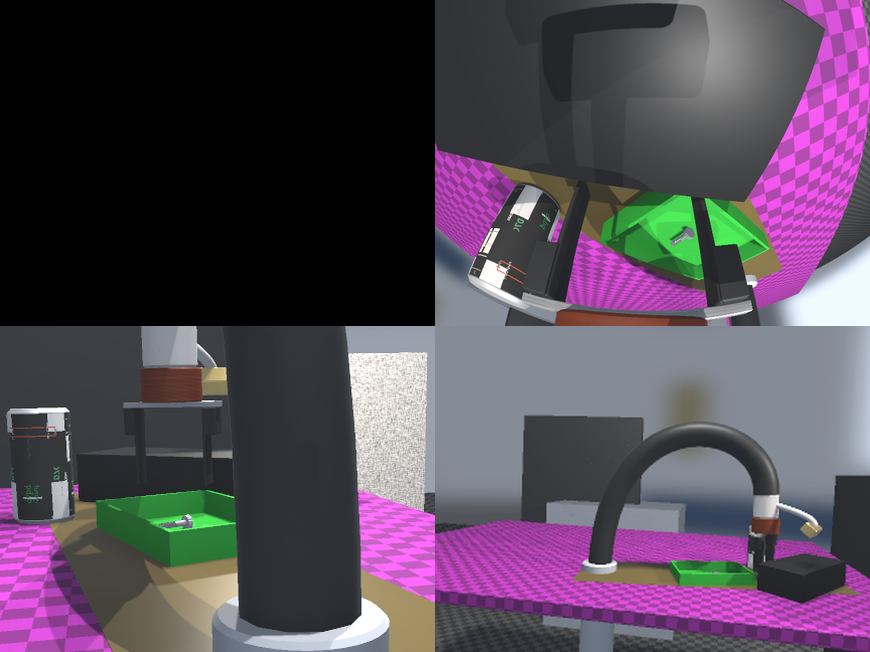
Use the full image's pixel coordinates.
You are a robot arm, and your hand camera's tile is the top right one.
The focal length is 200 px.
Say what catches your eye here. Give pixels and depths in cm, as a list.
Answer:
- box (623, 88): 7.3 cm
- can (514, 243): 13.4 cm
- bolt (687, 234): 21.5 cm
- tray (672, 225): 22.4 cm

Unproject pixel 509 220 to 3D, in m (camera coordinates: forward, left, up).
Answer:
(0.147, 0.133, -0.054)

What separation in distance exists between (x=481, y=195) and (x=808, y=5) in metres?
0.420

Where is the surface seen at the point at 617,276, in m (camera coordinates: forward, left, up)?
(0.338, 0.068, -0.219)

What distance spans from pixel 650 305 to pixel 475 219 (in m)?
0.524

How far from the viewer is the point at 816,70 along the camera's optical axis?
11.4 cm

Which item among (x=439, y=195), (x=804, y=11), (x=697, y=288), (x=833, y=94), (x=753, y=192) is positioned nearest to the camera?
(x=804, y=11)

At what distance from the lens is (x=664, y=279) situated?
1.128 feet

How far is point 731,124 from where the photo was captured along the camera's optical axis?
82 mm

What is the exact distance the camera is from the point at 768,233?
0.826 feet

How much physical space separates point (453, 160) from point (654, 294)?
1.639ft

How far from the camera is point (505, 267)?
116 millimetres

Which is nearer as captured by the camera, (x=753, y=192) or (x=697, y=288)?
(x=753, y=192)

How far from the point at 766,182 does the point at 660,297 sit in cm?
43.1

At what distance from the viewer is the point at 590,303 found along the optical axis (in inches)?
20.79

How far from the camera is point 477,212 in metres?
0.239

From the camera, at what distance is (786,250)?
0.299m

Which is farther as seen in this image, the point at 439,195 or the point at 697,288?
the point at 697,288
